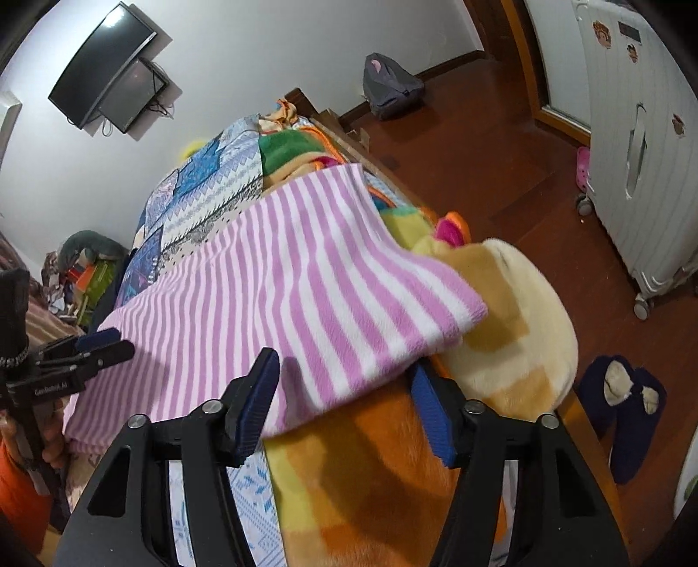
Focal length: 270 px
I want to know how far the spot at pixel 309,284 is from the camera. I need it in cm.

15.9

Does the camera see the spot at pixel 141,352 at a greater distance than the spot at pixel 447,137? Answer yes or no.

No.

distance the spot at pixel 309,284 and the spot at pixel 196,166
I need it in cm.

69.6

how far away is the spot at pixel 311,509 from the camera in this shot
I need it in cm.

10.5

